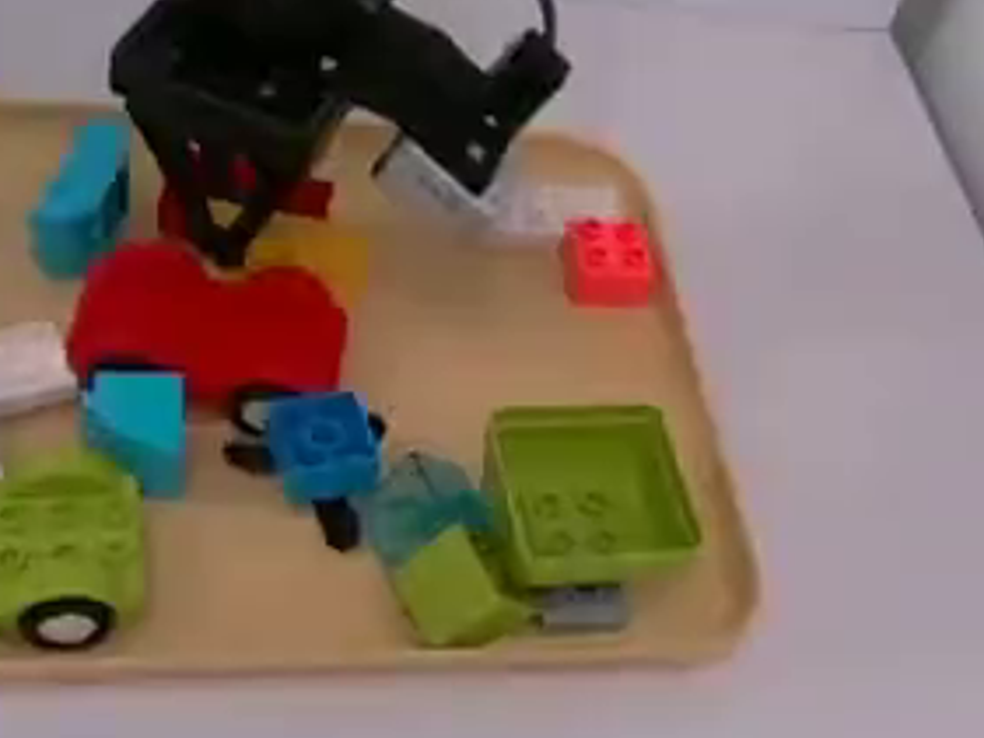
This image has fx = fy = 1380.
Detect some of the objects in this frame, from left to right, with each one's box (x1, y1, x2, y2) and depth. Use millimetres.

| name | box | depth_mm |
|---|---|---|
| red toy brick | [67, 241, 347, 409] | 491 |
| blue toy brick | [81, 371, 189, 500] | 455 |
| blue toy brick | [266, 392, 382, 504] | 476 |
| blue toy brick | [361, 451, 490, 570] | 474 |
| green toy brick | [392, 525, 529, 647] | 446 |
| green toy brick | [483, 406, 700, 588] | 478 |
| red toy brick | [560, 220, 658, 308] | 568 |

